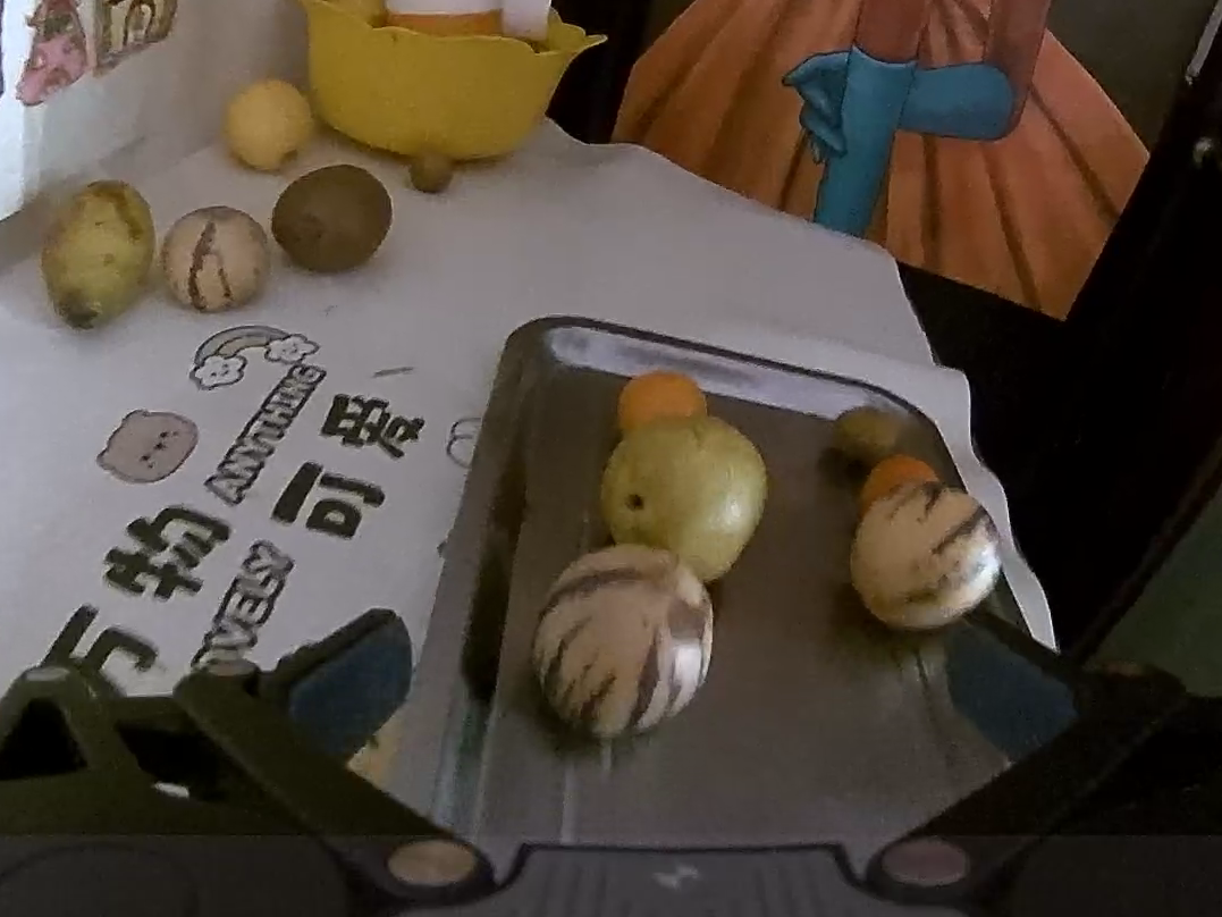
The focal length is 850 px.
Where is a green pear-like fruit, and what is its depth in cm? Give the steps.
Pixel: (687, 497)
Endpoints: (611, 454), (759, 523)
Size in the image = sqrt((759 - 611)^2 + (523 - 454)^2) = 163 px
Real size: about 5.2 cm
Depth = focal length * real size / size in the image = 850 * 5.2 / 163 = 27.1 cm
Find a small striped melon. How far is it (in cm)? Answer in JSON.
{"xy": [216, 259], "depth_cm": 30.8}
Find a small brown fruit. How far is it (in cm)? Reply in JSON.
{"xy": [866, 431], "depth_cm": 36.4}
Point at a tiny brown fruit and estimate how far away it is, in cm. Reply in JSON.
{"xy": [431, 174], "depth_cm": 48.4}
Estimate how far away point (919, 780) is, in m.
0.23
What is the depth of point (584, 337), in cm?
38.0
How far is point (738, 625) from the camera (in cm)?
27.3
